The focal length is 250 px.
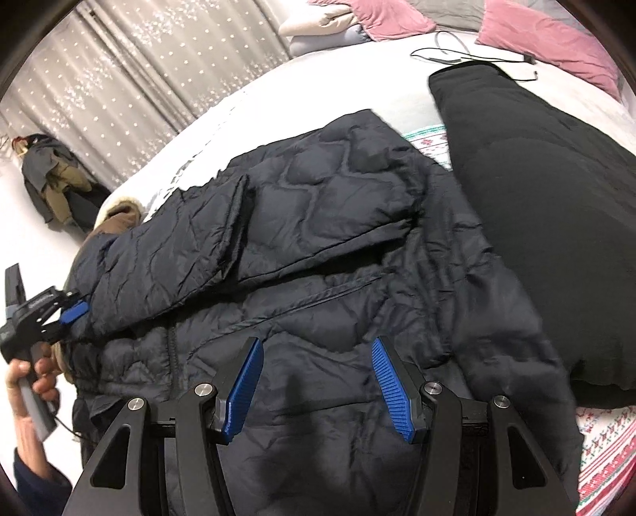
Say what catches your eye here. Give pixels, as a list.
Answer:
- patterned sheet (604, 457)
- black garment (549, 222)
- cable (469, 56)

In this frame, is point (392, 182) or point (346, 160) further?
point (346, 160)

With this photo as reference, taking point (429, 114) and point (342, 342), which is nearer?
point (342, 342)

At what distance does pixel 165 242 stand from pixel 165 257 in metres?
0.023

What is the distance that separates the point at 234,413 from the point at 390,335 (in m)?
0.106

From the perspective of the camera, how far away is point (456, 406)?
64 millimetres

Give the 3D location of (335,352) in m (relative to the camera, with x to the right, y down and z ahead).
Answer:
(0.010, 0.046, 0.157)

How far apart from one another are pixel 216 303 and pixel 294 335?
8.7cm

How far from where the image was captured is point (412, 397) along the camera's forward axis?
0.071 m

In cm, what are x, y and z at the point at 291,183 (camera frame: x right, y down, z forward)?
(-2.9, -10.0, 23.7)

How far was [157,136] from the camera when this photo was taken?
1.429 meters

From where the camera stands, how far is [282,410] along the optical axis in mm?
142

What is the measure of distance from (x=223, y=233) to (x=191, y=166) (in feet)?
1.550

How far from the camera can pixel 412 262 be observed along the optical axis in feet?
0.510

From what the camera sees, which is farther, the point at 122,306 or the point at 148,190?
the point at 148,190

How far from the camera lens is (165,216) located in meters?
0.272

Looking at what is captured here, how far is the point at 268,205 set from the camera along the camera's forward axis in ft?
0.723

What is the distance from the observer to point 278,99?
55.4cm
